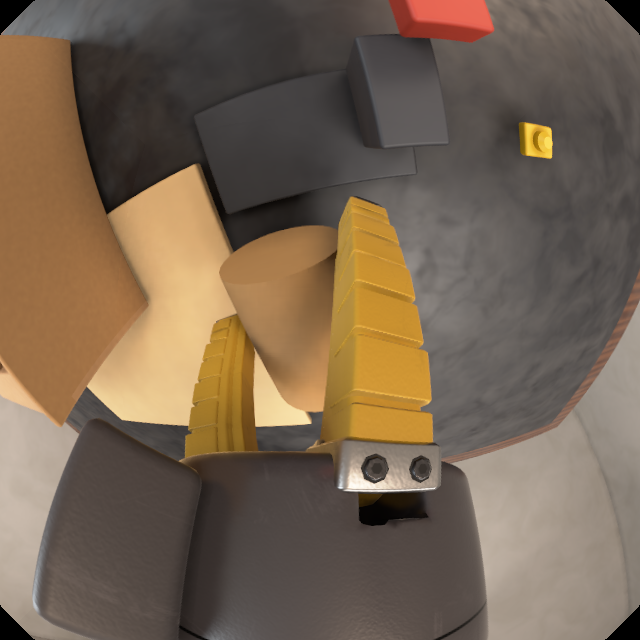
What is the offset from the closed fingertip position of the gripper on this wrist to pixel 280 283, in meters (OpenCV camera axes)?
(-0.016, -0.008, -0.048)

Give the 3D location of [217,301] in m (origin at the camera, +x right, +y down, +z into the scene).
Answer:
(-0.081, -0.015, 0.193)

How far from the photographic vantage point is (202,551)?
2.5 centimetres

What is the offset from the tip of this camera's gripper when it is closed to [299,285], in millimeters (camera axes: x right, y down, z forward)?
(-9, -8, -45)

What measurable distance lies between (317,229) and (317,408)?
0.328 ft

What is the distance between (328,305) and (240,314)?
40mm

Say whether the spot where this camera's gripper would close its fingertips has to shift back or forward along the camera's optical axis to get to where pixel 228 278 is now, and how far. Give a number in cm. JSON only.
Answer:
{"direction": "back", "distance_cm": 3.7}

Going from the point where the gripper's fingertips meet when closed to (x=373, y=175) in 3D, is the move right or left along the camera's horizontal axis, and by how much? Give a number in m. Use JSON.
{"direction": "right", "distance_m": 0.029}

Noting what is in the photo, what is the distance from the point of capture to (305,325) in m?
0.107

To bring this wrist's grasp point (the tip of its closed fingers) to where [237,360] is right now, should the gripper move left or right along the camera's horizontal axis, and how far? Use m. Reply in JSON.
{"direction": "left", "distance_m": 0.040}

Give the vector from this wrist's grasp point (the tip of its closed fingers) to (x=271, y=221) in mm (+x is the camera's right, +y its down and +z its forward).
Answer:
(-34, -60, 20)

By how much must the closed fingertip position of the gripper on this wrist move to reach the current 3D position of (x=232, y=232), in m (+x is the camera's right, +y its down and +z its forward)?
(-0.063, -0.056, 0.025)

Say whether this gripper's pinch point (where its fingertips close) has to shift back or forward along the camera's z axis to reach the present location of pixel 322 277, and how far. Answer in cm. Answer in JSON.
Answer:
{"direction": "back", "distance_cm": 4.1}

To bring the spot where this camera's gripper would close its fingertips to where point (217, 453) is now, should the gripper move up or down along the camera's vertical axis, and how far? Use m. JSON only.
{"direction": "down", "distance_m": 0.030}

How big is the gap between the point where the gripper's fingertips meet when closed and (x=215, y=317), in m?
0.109

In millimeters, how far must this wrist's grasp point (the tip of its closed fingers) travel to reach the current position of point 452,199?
116

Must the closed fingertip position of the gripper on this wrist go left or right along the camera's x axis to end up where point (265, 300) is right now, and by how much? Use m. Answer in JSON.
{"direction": "left", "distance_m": 0.023}

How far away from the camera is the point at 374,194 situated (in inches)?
5.83

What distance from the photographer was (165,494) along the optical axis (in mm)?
27

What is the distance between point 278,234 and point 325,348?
2.64 inches
